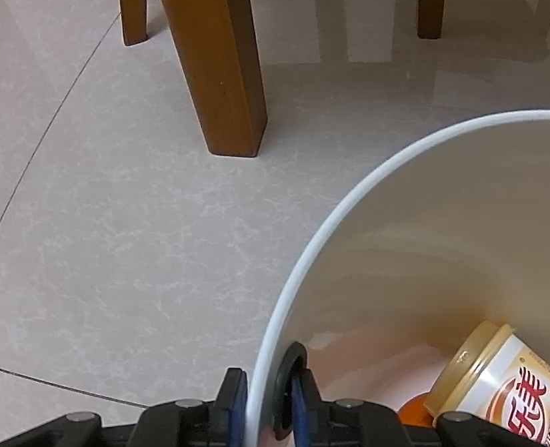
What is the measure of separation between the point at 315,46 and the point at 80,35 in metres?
0.36

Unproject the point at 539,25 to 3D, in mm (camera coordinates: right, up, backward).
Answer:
(373, 289, -599)

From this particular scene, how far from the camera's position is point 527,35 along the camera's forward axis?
58.6 centimetres

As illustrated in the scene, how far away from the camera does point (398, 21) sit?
0.61 m

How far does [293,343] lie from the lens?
13.3cm

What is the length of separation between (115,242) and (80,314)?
0.259 feet

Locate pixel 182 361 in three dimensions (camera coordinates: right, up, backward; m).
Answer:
(-0.077, -0.114, -0.399)

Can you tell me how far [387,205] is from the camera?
0.538ft

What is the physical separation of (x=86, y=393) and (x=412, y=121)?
41.9cm

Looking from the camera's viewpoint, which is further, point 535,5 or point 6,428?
point 535,5

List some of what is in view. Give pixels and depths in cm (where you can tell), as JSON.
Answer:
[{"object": "beige milk-tea cup", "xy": [531, 402], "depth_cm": 23.2}, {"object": "white trash bin", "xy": [411, 155]}, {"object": "orange scrap", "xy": [413, 410]}]

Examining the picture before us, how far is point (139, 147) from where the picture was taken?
53.4 cm

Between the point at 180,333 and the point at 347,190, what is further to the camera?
the point at 347,190

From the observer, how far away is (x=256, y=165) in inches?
19.75

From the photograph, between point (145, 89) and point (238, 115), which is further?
point (145, 89)

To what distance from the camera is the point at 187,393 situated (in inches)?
15.10

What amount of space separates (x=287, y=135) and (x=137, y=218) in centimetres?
17.6

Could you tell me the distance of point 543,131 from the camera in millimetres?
159
